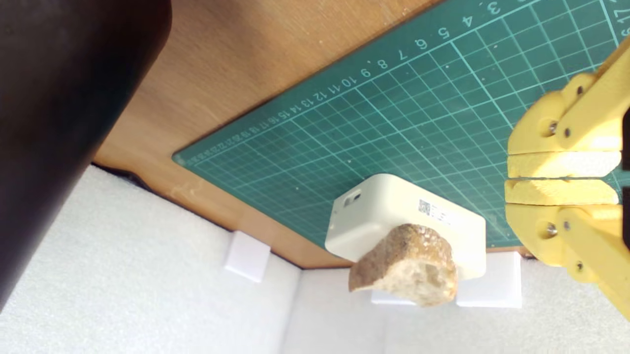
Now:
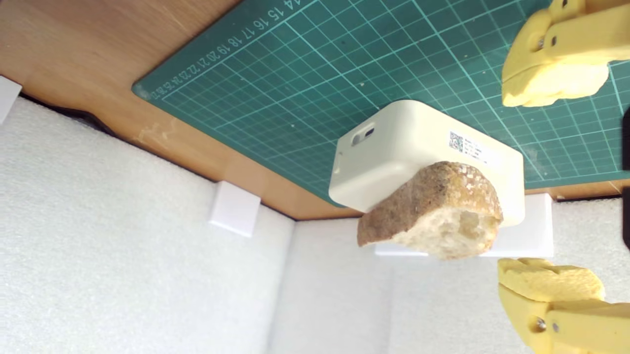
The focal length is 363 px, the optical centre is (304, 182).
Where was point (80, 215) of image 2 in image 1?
[117, 258]
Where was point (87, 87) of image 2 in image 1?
[135, 154]
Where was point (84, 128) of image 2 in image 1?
[127, 184]
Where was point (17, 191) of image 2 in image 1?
[68, 236]
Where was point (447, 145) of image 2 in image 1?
[417, 210]
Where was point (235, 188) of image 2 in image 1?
[248, 237]
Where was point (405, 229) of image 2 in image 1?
[381, 277]
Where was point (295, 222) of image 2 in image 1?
[301, 270]
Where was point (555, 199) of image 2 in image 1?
[524, 257]
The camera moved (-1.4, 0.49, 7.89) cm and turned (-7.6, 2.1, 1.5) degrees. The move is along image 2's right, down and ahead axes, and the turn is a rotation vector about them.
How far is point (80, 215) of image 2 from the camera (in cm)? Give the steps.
Same point in image 1: (117, 258)
Lens distortion: small
With the camera's turn undone = (117, 258) rotated by (7.6, -2.1, -1.5) degrees = (105, 215)
Shift in x = 105 − 80 = 25 px
Pixels from centre = 105 − 304 = -199 px
Depth = (focal length × move right − pixels from centre × move ahead) ÷ shift = (363 × (-1.4) − (-199) × 7.89) ÷ 25 = (-508.2 − (-1570.11)) ÷ 25 = 1061.91 ÷ 25 = 42.5 cm
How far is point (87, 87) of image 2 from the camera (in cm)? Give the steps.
Same point in image 1: (135, 154)
Lens distortion: small
With the camera's turn undone = (135, 154) rotated by (7.6, -2.1, -1.5) degrees = (114, 109)
Shift in x = 114 − 87 = 27 px
Pixels from centre = 114 − 304 = -190 px
Depth = (focal length × move right − pixels from centre × move ahead) ÷ shift = (363 × (-1.4) − (-190) × 7.89) ÷ 27 = (-508.2 − (-1499.1)) ÷ 27 = 990.9 ÷ 27 = 36.7 cm
